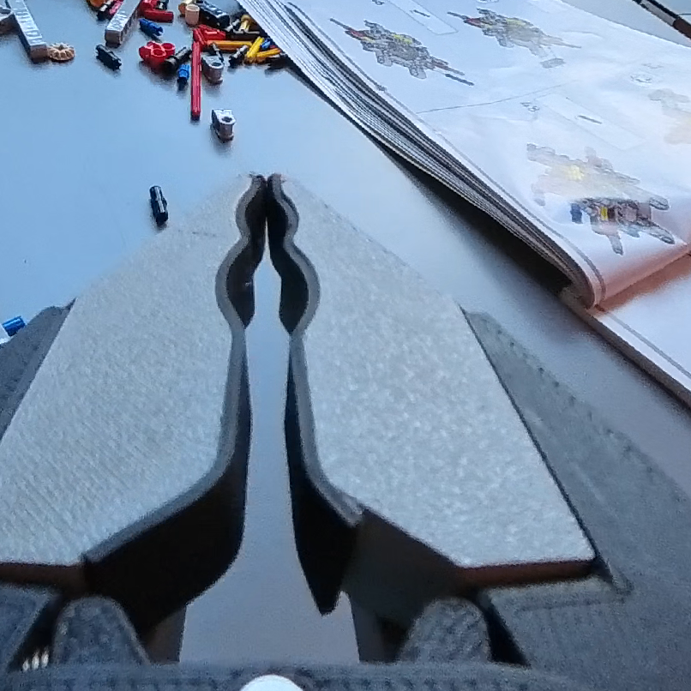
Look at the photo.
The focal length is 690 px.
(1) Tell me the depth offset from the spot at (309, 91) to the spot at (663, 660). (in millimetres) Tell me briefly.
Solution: Close to -261 mm.
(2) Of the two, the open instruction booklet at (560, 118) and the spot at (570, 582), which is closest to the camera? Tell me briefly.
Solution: That's the spot at (570, 582).
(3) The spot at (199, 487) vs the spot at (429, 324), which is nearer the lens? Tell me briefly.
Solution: The spot at (199, 487) is closer.
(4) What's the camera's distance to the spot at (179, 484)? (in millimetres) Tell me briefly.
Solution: It's 73 mm away.
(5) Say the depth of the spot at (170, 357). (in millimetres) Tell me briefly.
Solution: Approximately 87 mm.
